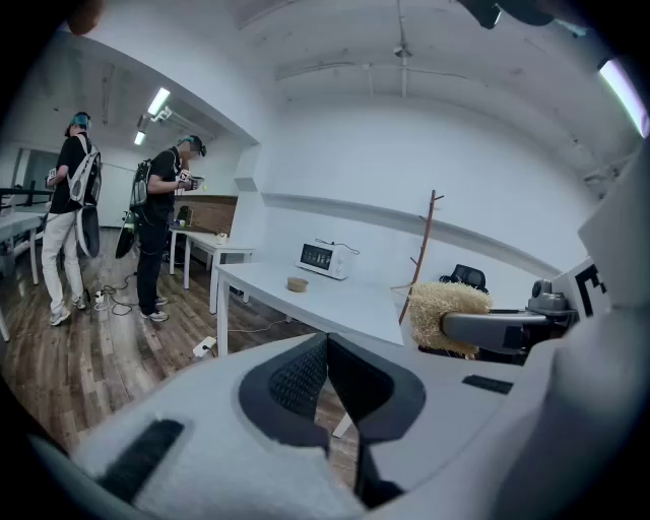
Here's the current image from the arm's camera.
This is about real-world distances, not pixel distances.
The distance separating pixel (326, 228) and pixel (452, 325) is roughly 1.65 m.
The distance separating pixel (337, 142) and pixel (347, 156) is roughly 0.25 m.
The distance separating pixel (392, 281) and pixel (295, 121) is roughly 2.43 m.
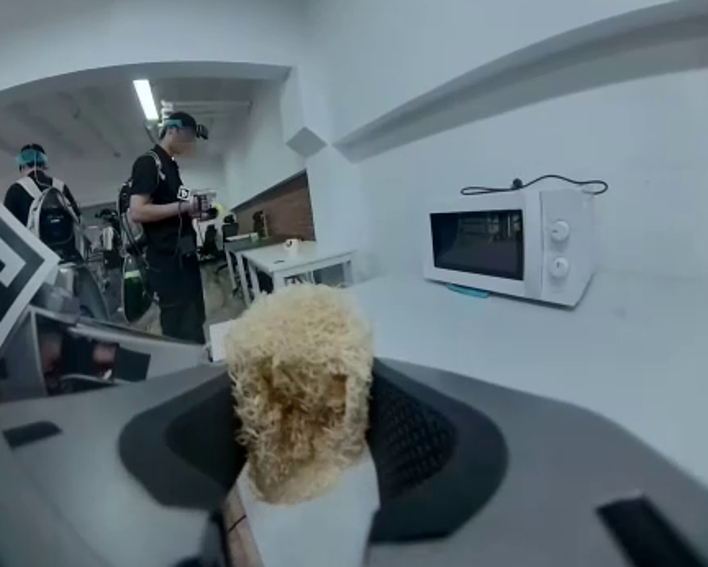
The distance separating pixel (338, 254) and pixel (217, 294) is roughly 2.47 m.
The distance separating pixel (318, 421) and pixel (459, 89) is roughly 1.26 m.
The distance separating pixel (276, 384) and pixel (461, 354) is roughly 0.41 m.
